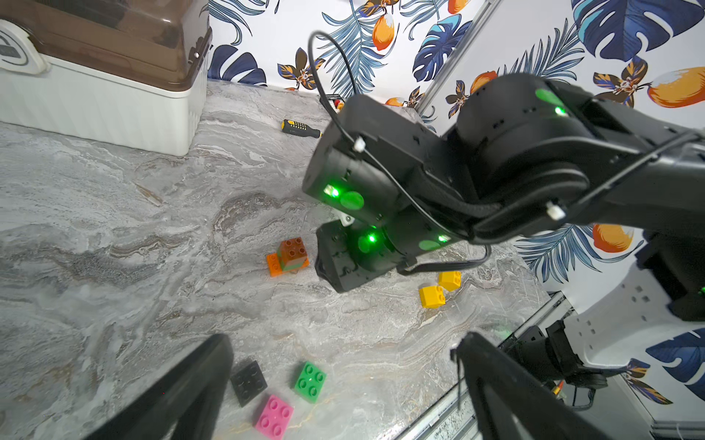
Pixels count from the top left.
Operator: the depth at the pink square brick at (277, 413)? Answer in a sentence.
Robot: Measured from the camera, the pink square brick at (277, 413) is 0.285 meters away.
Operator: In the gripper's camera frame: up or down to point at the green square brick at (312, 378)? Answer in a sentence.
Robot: To point straight at the green square brick at (312, 378), the robot's hand shifts in its camera picture down.
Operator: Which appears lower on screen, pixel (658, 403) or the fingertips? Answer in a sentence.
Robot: In the picture, pixel (658, 403) appears lower than the fingertips.
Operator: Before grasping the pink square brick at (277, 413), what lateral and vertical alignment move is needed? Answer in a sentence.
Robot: The alignment correction needed for the pink square brick at (277, 413) in the gripper's own frame is 0.080 meters to the left and 0.239 meters down.
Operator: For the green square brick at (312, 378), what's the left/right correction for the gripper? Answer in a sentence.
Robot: The left/right gap between the gripper fingers and the green square brick at (312, 378) measures 0.045 meters to the left.
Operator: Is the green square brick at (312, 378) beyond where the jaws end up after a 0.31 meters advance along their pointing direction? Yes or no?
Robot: no
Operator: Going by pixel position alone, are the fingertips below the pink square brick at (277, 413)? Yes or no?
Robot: No.
